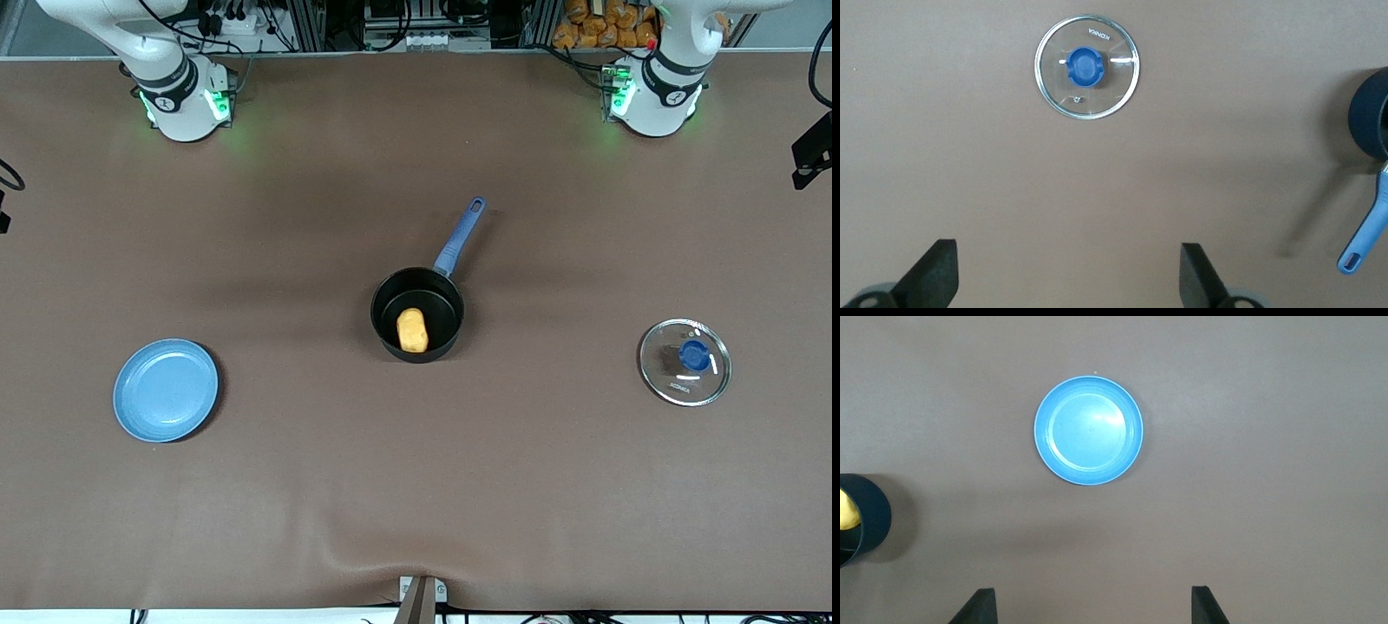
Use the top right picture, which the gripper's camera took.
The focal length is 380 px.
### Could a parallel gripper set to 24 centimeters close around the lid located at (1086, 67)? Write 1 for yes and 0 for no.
1

